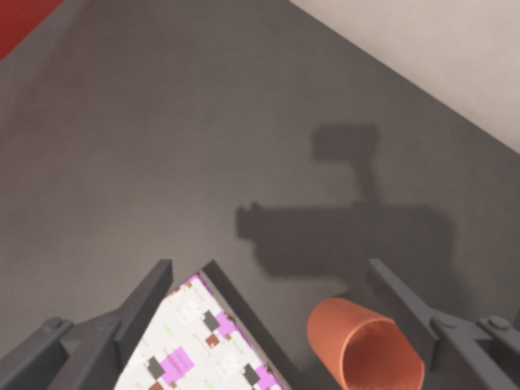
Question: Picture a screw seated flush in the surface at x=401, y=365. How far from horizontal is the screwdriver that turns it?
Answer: 1°

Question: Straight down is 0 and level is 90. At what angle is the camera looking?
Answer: 12°

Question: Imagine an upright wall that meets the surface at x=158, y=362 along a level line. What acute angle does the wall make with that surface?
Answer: 90°

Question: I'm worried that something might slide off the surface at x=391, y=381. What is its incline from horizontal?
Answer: 89°

